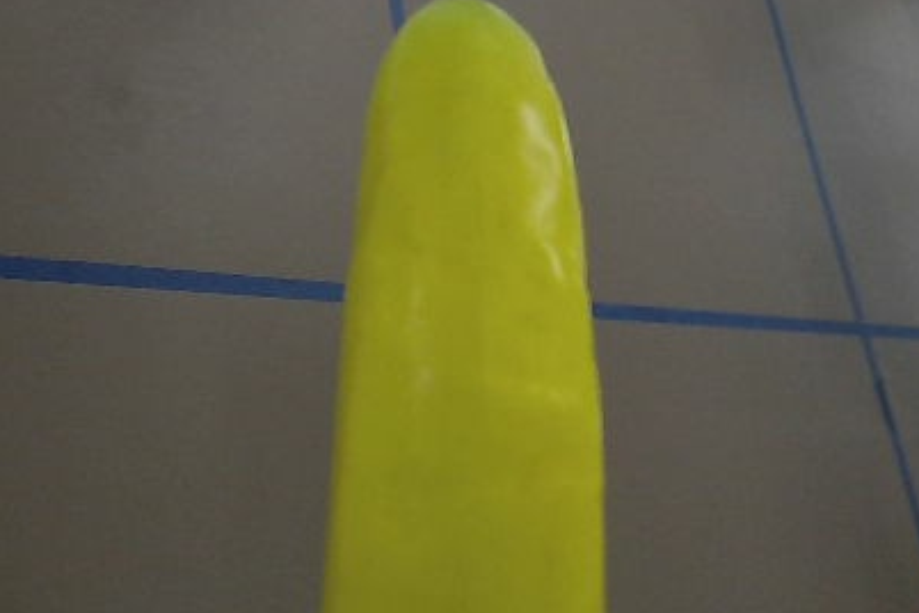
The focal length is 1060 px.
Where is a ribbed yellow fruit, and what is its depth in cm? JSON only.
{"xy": [465, 550], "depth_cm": 12.3}
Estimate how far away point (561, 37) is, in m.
0.705
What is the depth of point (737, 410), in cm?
67.3
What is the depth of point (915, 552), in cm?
72.6
